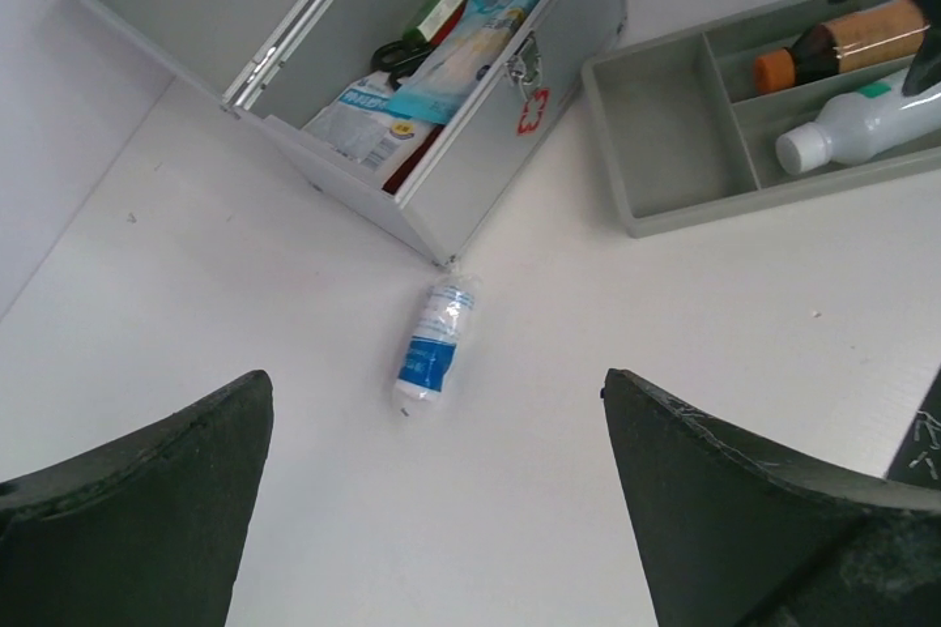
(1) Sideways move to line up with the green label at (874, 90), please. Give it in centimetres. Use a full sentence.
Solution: The left/right gap between the gripper fingers and the green label at (874, 90) measures 26.8 centimetres right.
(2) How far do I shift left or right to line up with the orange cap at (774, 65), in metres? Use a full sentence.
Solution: The lateral shift required before the jaws line up with the orange cap at (774, 65) is 0.224 metres right.
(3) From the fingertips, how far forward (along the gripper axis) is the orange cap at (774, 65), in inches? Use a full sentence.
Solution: Projected onto the approach axis, the distance from the fingertips to the orange cap at (774, 65) comes to 11.3 inches.
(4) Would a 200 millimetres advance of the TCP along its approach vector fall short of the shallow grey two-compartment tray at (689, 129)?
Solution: Yes
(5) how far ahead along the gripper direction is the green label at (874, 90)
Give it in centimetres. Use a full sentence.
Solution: Only counting the approach direction, the green label at (874, 90) is forward of the fingertip plane by 24.4 centimetres.
